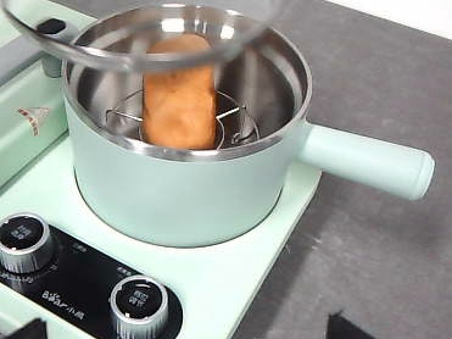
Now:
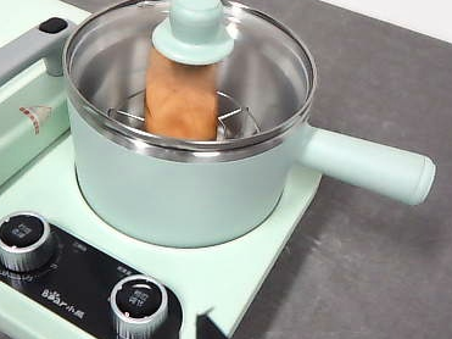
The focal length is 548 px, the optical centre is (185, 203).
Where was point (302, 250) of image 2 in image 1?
[302, 249]
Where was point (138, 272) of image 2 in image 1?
[138, 272]
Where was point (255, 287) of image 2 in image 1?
[255, 286]
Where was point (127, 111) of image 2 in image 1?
[125, 112]
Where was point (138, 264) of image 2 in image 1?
[138, 264]
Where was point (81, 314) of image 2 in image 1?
[81, 315]
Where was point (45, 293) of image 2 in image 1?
[45, 294]
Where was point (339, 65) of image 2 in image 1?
[338, 63]
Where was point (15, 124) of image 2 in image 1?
[14, 126]
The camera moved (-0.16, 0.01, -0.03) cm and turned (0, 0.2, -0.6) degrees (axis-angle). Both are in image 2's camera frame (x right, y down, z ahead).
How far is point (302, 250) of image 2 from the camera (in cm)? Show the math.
In image 1: (302, 249)
Lens distortion: small
Corrected for the turn = (302, 249) rotated by (0, -0.2, 0.6) degrees = (300, 250)
Disparity in x = 300 - 302 = -2 px, too small to triangulate
Depth by eye ≈ 43.4 cm
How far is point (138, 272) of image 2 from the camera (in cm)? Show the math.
In image 1: (138, 272)
Lens distortion: small
Corrected for the turn = (138, 272) rotated by (0, -0.2, 0.6) degrees = (135, 272)
Disparity in x = 135 - 138 = -3 px, too small to triangulate
Depth by eye ≈ 33.8 cm
